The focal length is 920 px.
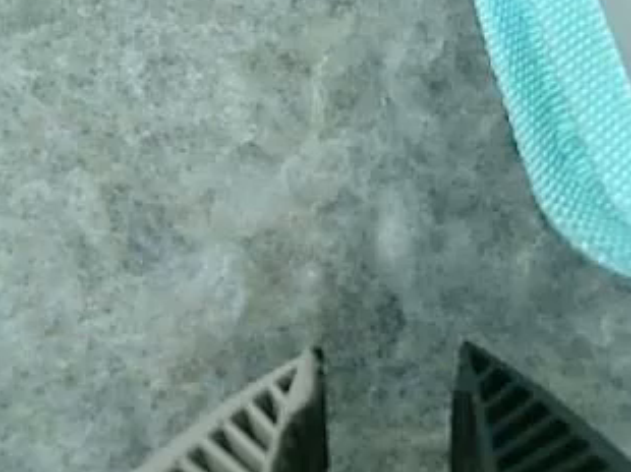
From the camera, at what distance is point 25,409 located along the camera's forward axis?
0.146 metres

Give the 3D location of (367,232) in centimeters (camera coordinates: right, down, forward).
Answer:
(0.9, -0.1, 15.3)

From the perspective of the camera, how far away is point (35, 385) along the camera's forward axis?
0.147 m

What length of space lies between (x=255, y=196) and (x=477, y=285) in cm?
4.0

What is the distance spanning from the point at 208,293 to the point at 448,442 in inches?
1.79

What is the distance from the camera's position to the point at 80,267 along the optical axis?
15.2 cm

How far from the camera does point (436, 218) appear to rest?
6.05 inches

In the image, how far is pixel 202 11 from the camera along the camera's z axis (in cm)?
16.3

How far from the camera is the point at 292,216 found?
154mm

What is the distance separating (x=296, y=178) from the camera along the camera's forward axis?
0.156 metres

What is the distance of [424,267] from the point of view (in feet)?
0.497

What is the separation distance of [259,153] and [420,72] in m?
0.032

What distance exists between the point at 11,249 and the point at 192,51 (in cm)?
4.4

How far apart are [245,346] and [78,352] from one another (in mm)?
25

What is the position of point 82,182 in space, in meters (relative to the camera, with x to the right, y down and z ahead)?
(-0.037, -0.009, 0.156)

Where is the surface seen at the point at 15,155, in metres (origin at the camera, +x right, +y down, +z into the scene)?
(-0.048, -0.013, 0.157)

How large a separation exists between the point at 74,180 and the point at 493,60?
7.4 centimetres

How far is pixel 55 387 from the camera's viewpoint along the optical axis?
14.7 centimetres
